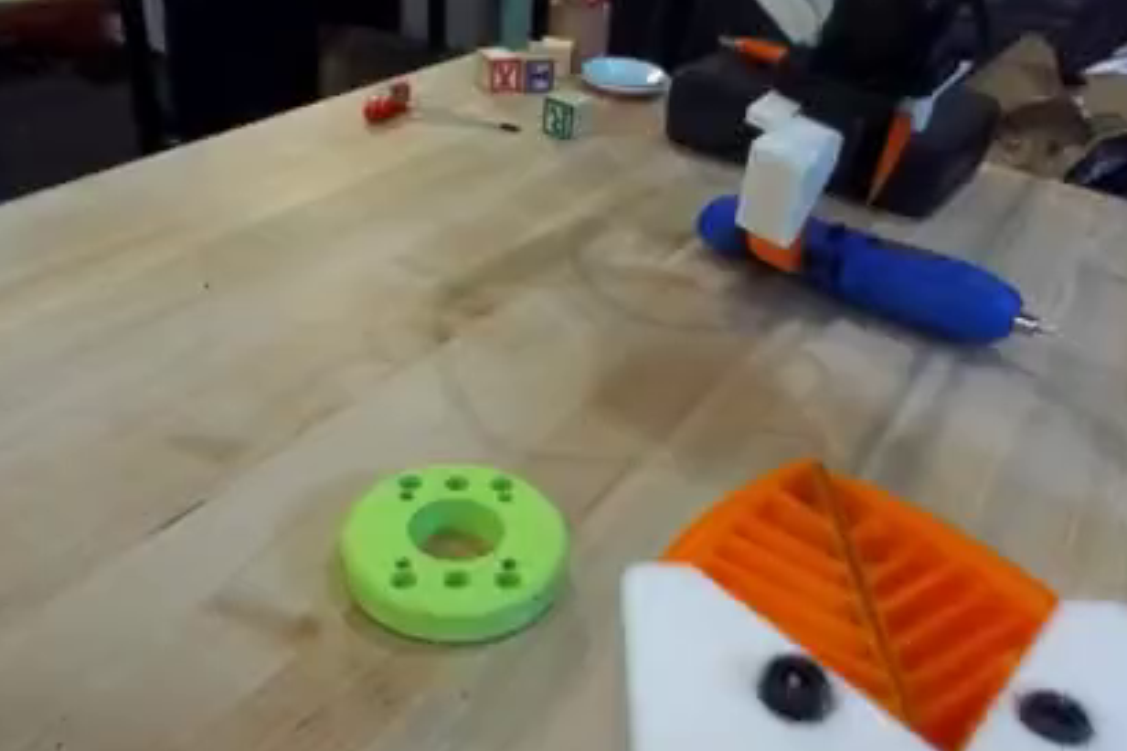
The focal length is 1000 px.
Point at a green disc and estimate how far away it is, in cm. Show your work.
Pixel: (456, 541)
Opposite edges: (341, 555), (566, 555)
Size in the image = 566 - 341 = 225 px
Actual size ≈ 8.7 cm
Distance from the camera = focal length × actual size / size in the image = 1000 × 8.7 / 225 = 38.7 cm
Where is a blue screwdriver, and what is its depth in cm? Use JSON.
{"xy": [900, 283], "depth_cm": 59.5}
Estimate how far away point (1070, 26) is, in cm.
153.4
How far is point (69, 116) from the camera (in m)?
3.07
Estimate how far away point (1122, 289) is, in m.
0.70
